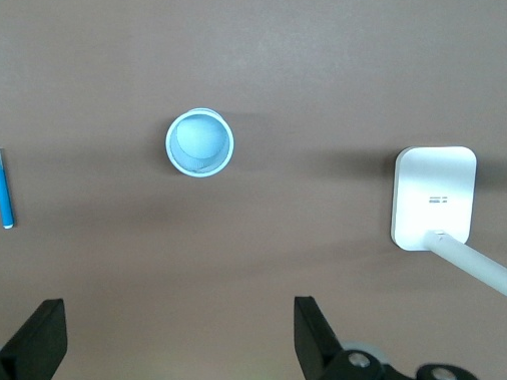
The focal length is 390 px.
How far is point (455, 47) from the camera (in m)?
0.574
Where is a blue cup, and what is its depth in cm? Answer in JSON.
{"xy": [199, 140], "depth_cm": 59.8}
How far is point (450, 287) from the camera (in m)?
0.647
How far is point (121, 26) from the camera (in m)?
0.579
